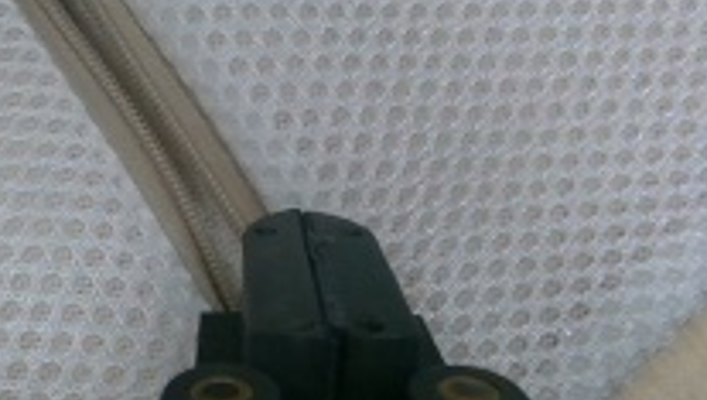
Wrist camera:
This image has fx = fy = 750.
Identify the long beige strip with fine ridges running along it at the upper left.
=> It looks like a zipper with beige fabric tape.
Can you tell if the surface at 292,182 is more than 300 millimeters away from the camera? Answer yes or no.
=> No
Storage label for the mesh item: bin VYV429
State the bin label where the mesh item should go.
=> The mesh item should go in bin VYV429.
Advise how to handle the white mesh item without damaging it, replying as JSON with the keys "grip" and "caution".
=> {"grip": "pinch a fold of the fabric gently", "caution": "avoid snagging or tearing the mesh"}
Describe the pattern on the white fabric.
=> It has a honeycomb-like pattern of small, rounded holes in regular rows.
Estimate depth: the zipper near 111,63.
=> ~126 millimeters
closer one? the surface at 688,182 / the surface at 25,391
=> The surface at 25,391
